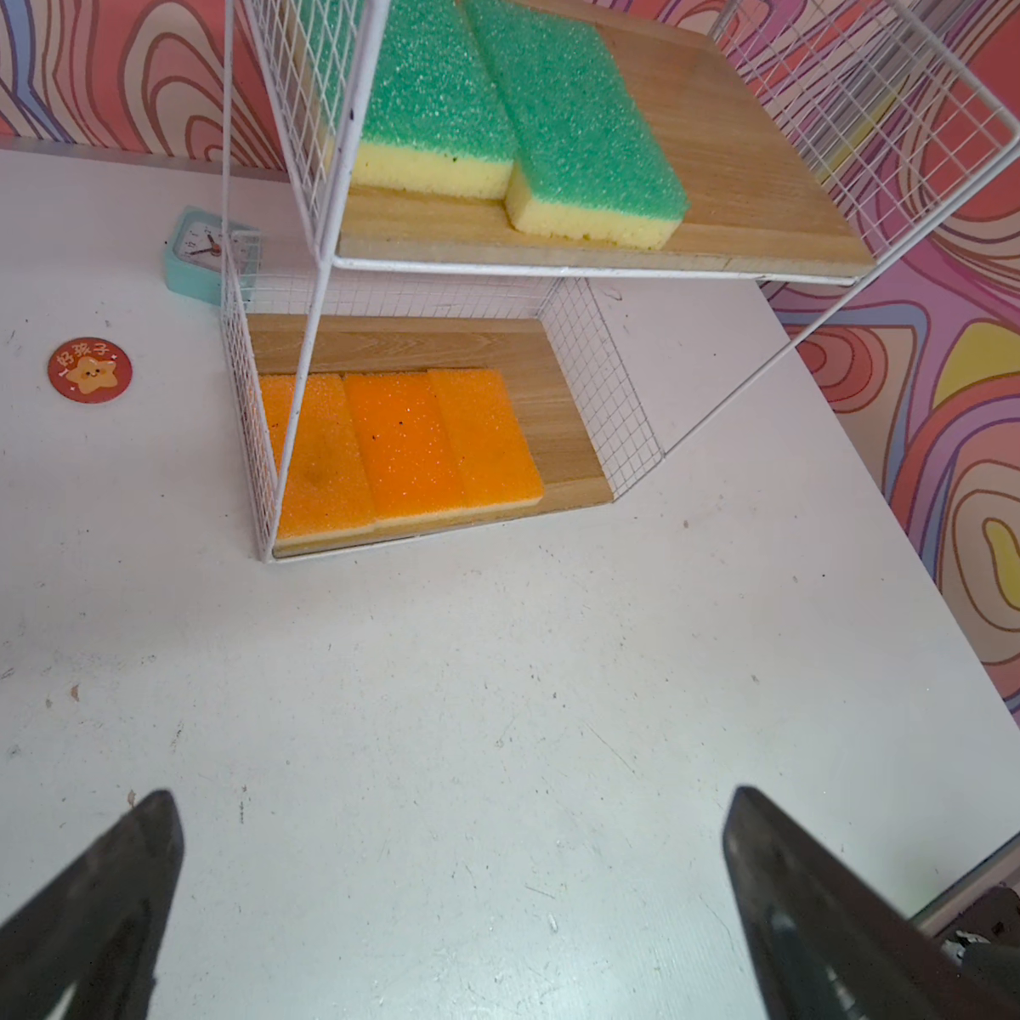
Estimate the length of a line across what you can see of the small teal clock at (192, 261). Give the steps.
Real size ≈ 7.0 cm
Edges: (192, 206), (192, 297)
Apparent size = 297 - 206 = 91 px
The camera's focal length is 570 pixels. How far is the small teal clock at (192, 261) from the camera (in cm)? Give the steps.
Distance = focal length × real size / apparent size = 570 × 7.0 / 91 = 43.8 cm
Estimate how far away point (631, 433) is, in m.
0.556
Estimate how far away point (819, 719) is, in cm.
48.9
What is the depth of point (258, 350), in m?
0.435
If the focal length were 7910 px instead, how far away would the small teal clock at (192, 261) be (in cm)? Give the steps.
Distance = focal length × real size / apparent size = 7910 × 7.0 / 91 = 608.5 cm
